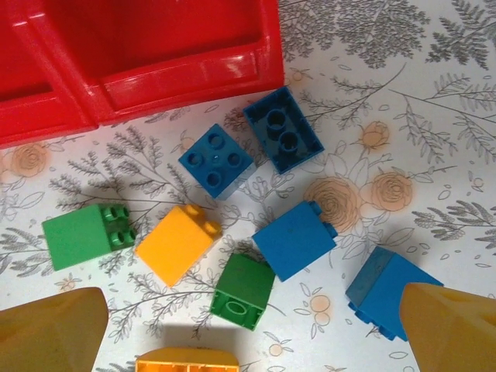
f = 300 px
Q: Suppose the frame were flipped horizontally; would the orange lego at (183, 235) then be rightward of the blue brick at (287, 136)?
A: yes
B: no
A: A
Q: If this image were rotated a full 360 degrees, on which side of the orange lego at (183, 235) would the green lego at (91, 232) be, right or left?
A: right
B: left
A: B
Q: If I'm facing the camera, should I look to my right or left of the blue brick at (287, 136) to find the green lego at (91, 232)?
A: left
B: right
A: B
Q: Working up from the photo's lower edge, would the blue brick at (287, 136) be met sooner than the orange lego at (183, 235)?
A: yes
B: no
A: B
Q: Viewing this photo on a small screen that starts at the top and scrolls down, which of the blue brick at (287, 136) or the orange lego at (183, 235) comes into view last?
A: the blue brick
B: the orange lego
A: B
